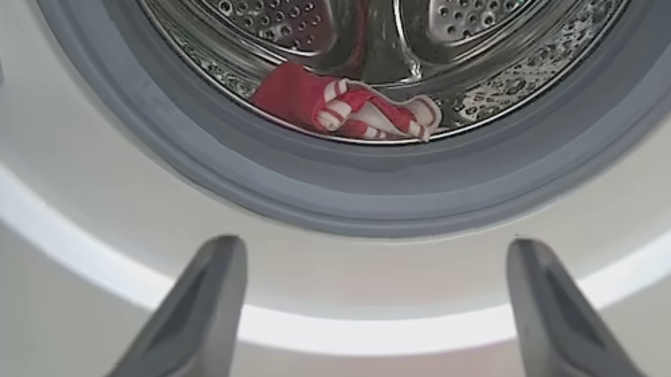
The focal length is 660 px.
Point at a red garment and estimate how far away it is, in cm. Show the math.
Position in the image: (332, 105)
Edge pixels: (260, 86), (434, 130)
Size in pixels = √((434 - 260)² + (130 - 86)²) = 179 px
Physical size ≈ 10.7 cm
Distance = focal length × physical size / size in pixels = 660 × 10.7 / 179 = 39.5 cm
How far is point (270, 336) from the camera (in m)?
0.370
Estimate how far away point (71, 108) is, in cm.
30.3
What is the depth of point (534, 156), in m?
0.336
